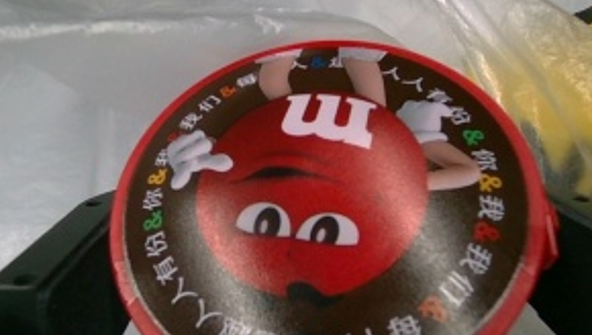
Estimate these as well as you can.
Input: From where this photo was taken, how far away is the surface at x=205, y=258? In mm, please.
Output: About 55 mm.
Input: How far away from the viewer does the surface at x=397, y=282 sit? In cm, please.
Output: Somewhere near 5.1 cm.
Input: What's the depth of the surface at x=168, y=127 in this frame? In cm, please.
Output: Somewhere near 6.8 cm.
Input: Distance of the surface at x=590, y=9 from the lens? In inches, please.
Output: Roughly 5.8 in.
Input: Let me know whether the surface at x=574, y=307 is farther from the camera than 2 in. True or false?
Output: True.
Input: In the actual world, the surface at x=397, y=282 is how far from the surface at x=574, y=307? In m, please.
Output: Close to 0.043 m.
